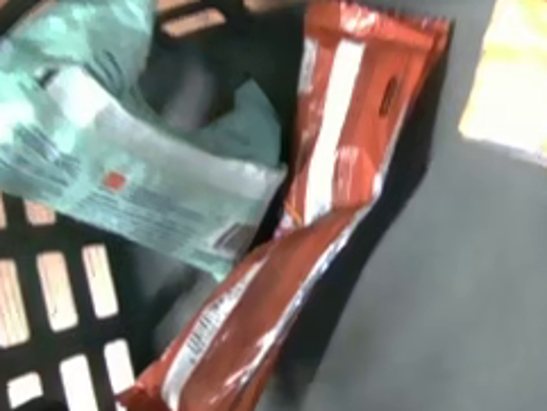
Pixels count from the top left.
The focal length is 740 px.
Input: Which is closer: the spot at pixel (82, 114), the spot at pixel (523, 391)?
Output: the spot at pixel (82, 114)
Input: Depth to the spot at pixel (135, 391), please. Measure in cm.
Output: 27.7 centimetres
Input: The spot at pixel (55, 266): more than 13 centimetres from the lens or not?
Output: yes
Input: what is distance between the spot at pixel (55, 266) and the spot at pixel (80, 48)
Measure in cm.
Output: 8.4 centimetres
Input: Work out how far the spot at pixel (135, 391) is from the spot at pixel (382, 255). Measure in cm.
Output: 10.1 centimetres
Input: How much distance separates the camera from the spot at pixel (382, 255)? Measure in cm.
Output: 27.4 centimetres
